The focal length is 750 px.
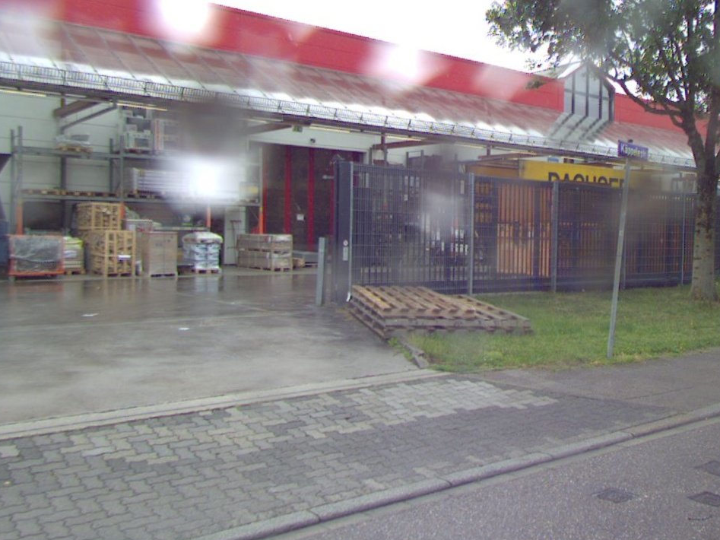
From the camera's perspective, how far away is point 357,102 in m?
30.4

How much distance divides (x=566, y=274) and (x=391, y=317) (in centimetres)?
819

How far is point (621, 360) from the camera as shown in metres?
8.98

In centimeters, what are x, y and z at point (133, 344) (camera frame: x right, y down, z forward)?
(-268, 84, 939)

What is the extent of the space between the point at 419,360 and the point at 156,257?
14237 mm

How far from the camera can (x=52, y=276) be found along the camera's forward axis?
20502mm

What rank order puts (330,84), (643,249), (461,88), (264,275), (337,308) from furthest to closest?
(461,88), (330,84), (264,275), (643,249), (337,308)

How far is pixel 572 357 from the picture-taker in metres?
9.00

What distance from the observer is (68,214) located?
24392 mm

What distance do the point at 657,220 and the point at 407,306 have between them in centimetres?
1149

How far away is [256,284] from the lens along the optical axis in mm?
25250

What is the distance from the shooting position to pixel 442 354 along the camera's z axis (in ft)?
29.0

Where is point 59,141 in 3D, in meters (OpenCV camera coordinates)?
(-8.90, -3.72, 23.45)

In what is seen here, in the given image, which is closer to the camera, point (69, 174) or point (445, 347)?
point (445, 347)

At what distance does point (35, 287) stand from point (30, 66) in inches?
297

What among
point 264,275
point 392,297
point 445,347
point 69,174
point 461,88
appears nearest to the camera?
point 445,347

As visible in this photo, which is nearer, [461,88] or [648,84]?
[648,84]

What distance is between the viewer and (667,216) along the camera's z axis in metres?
19.5

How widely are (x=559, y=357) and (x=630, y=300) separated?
685 cm

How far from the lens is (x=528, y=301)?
14.0m

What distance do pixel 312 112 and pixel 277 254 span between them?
4.49 metres

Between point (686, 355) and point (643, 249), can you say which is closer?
point (686, 355)

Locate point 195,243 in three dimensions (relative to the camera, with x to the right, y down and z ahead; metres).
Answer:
(-4.80, -0.77, 22.84)
